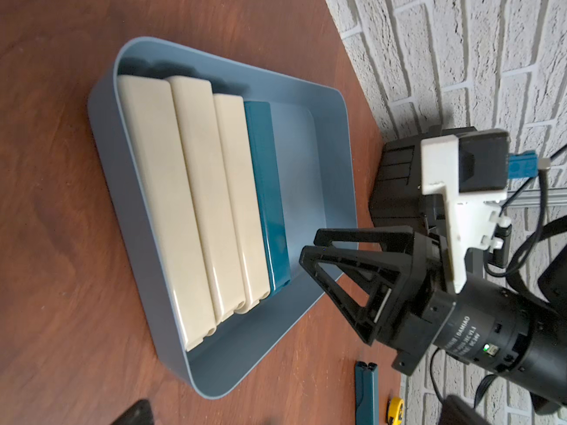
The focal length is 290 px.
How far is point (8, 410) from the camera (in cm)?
13.0
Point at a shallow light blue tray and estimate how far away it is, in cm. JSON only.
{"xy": [308, 106], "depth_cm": 34.1}
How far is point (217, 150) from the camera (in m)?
0.18
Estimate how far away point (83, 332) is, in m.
0.15
